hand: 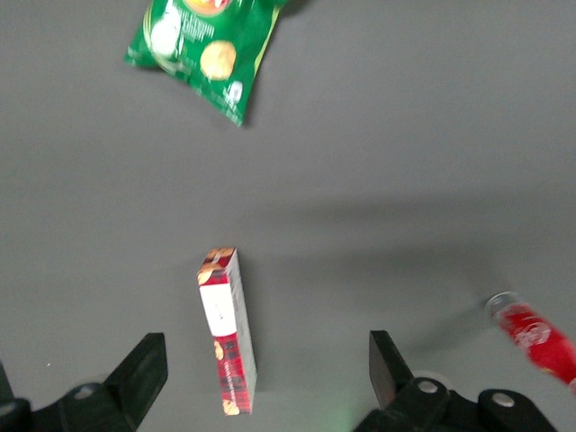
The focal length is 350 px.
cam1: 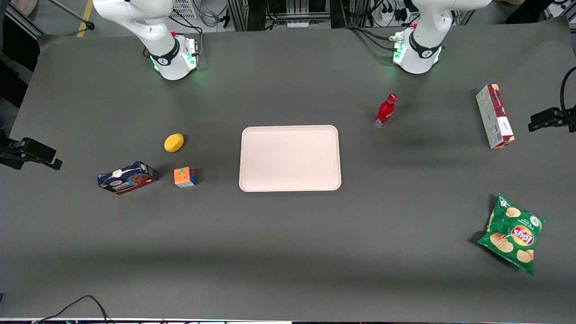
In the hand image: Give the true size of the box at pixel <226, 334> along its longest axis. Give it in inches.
10.1
